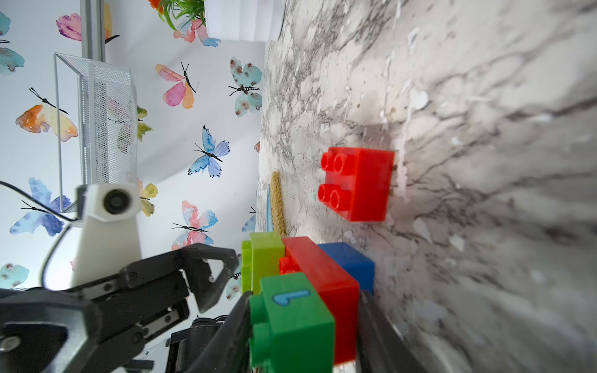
Please estimate how far the surface at x=249, y=207 lies from the surface at x=301, y=54. Answer in a sentence. My estimate is 51.5 centimeters.
closest to cam between the surface at x=301, y=54 and the surface at x=397, y=252? Tell me briefly. The surface at x=397, y=252.
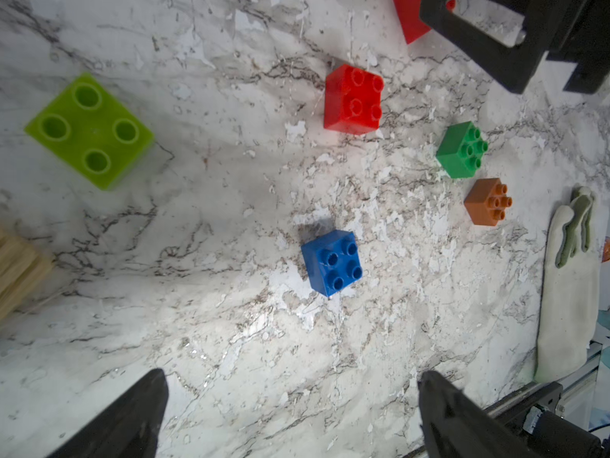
Please estimate how far the surface at x=570, y=410 lies from the surface at x=401, y=432. Answer in a sentence. My estimate is 45.2 centimeters.
closest to cam between the surface at x=297, y=292 and the surface at x=441, y=325? Tell me briefly. The surface at x=297, y=292.
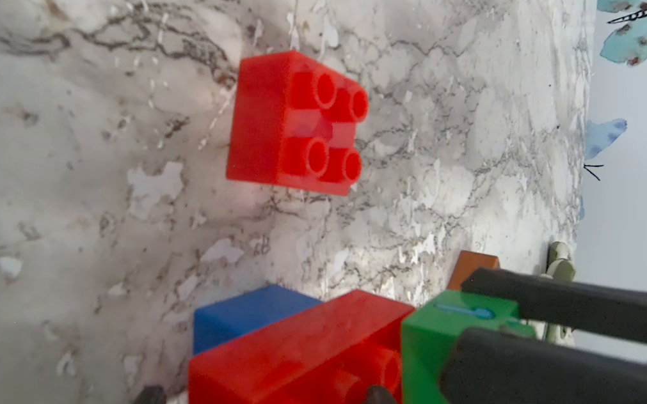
Please estimate how far the surface at x=448, y=176 lies from the surface at x=31, y=64. Answer in a sentence. My estimate is 19.9 centimeters.
closest to cam between the surface at x=31, y=64 and the surface at x=393, y=62? Tell me briefly. The surface at x=31, y=64.
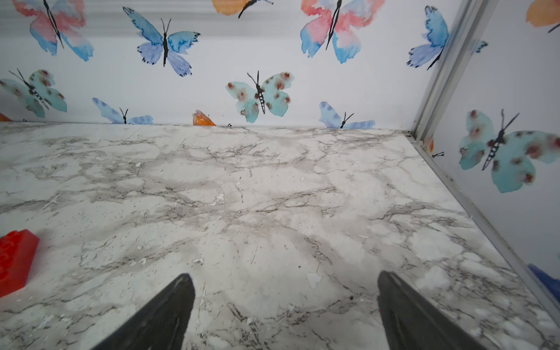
Please estimate how far the surface at x=106, y=11 lies from the surface at x=217, y=322. Answer in a sentence. My estimate is 54.2 centimeters.
closest to cam between the surface at x=93, y=145 and the surface at x=413, y=122? Tell me briefly. The surface at x=93, y=145.
